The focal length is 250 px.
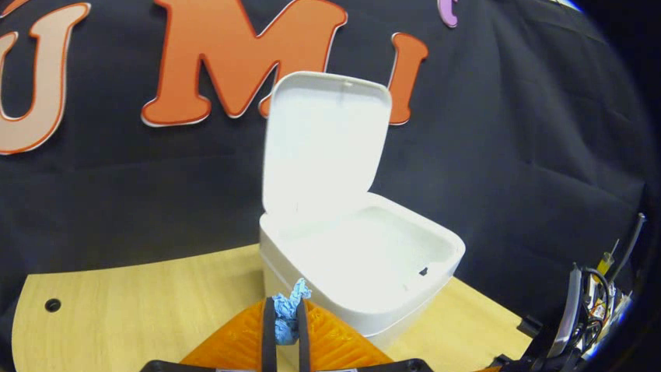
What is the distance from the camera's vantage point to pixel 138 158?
32.6 centimetres

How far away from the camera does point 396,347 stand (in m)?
0.366

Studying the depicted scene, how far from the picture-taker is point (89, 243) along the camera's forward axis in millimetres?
310

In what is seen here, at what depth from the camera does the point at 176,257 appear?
468 millimetres

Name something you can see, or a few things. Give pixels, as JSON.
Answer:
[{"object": "white bin", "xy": [360, 300]}, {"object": "small blue crumpled paper", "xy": [288, 303]}]

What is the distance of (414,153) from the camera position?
80.6cm

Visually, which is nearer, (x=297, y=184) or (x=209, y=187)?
(x=297, y=184)

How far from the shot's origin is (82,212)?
0.282 m

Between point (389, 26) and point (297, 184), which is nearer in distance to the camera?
point (297, 184)

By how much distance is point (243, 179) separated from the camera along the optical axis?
48.4 centimetres

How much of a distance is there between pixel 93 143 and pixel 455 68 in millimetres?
996

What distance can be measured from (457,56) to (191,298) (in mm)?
1093

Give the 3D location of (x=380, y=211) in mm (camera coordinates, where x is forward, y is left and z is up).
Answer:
(380, -79, -44)

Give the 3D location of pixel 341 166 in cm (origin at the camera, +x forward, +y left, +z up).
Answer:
(36.1, -1.7, 3.1)

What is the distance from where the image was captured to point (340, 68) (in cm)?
49.3

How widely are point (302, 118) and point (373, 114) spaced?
4.76 inches

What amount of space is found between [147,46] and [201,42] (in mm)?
92

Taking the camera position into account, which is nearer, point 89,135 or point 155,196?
point 89,135
